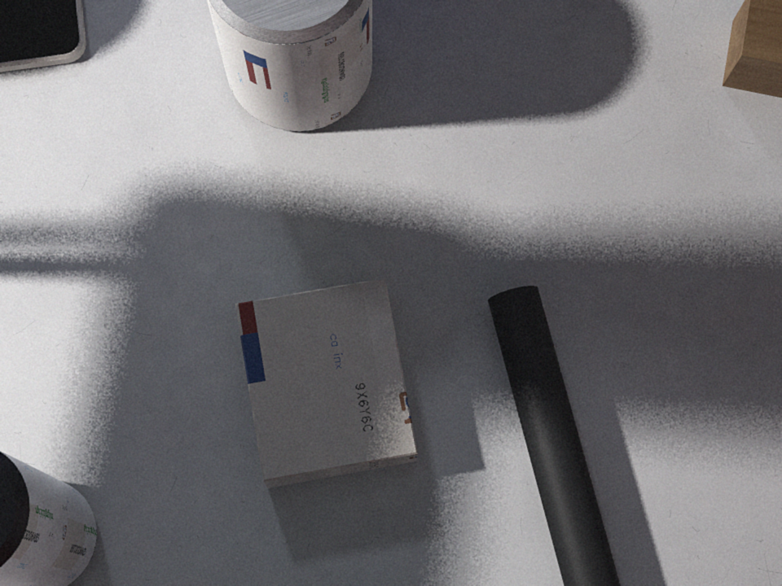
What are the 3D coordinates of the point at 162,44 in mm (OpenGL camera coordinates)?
(-117, 127, -683)

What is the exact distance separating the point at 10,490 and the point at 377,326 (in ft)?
0.630

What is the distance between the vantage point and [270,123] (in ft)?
2.180

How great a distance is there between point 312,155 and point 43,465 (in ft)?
0.651

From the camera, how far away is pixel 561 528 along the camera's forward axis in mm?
602

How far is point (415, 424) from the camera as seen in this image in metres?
0.636

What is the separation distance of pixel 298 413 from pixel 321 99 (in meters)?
0.149

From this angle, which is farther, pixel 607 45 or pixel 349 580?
pixel 607 45

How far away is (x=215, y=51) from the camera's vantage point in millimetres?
682

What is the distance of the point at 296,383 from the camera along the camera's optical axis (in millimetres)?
611

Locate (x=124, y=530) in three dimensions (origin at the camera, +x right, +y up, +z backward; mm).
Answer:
(-124, -110, -622)

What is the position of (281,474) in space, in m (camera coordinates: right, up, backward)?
(-0.049, -0.082, -0.601)

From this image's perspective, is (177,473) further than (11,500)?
Yes

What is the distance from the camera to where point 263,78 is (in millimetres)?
610

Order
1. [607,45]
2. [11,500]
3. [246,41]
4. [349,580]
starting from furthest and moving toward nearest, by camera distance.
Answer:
[607,45] > [349,580] > [246,41] > [11,500]

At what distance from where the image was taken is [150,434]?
2.077ft

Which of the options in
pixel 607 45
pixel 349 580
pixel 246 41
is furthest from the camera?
pixel 607 45

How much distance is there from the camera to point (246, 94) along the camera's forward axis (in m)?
0.644

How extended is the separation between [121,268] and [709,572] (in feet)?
1.034

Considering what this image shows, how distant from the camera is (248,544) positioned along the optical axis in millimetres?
621

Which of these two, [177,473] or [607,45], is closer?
[177,473]

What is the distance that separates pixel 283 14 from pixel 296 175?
115mm

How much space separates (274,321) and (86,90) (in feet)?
0.536
